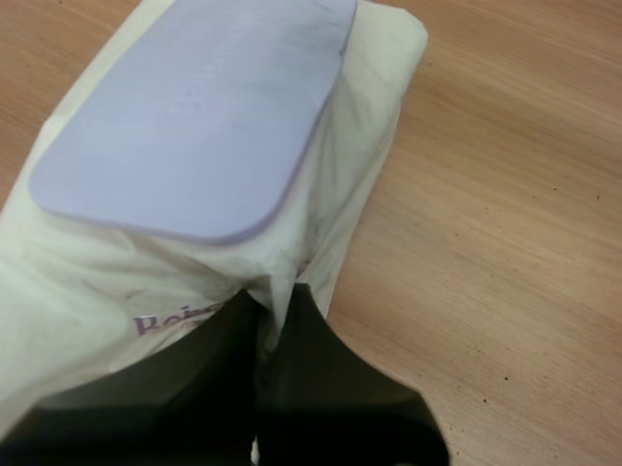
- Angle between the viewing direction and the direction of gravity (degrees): 26°
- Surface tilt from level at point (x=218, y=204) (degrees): 8°
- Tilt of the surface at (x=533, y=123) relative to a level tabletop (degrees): 0°
